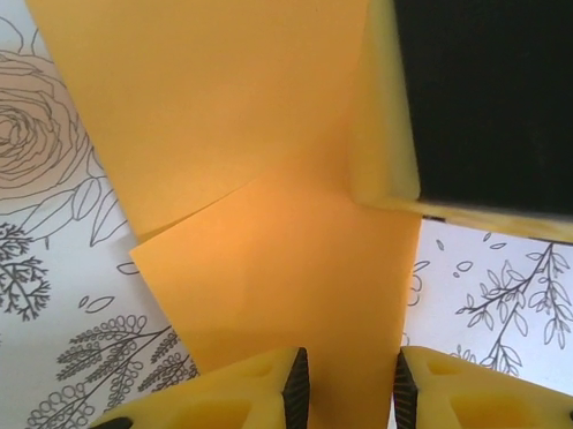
The orange paper at pixel <284, 264> sits 2.8 cm from the gripper's fingertips.
